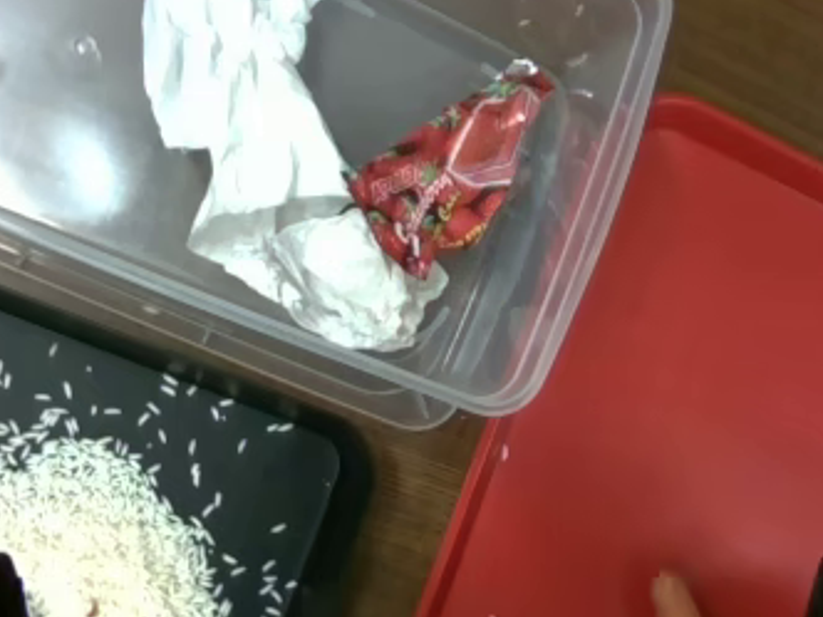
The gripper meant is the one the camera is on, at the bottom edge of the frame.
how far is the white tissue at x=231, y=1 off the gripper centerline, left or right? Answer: 3.1 inches left
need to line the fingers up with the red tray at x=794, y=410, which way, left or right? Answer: right
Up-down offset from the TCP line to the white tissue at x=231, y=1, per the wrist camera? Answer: 1.6 inches up
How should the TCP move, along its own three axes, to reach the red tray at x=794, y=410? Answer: 7.6 inches right / 6.1 inches down / 11.0 inches forward
